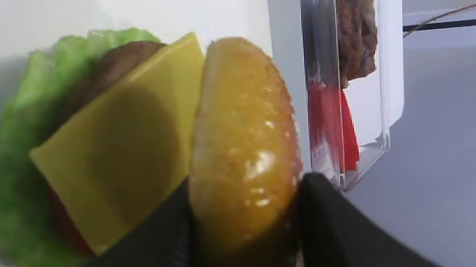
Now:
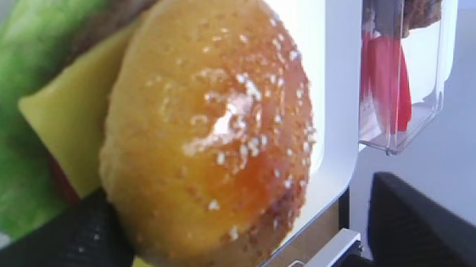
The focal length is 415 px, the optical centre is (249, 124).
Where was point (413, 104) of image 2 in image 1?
[365, 145]
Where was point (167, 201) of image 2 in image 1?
moved
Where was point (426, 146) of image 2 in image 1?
[395, 187]
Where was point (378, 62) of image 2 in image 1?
[325, 109]
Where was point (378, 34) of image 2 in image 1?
[323, 85]
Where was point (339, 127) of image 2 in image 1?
hidden
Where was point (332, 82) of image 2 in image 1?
hidden
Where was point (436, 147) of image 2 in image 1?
[404, 187]
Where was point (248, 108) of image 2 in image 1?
moved
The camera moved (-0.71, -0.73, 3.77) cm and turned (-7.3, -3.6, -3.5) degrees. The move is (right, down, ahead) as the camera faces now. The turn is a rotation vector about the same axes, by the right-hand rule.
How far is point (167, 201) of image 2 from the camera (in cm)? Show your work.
Match in image 1: it moved, so can't triangulate
Depth by eye ≈ 9.4 cm
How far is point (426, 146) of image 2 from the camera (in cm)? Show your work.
Match in image 1: (395, 187)
Lens distortion: small
Corrected for the turn = (395, 187) rotated by (7.3, 3.6, 3.5) degrees = (420, 144)
Disparity in x = 420 - 426 = -6 px, too small to triangulate
Depth by eye ≈ 159.4 cm
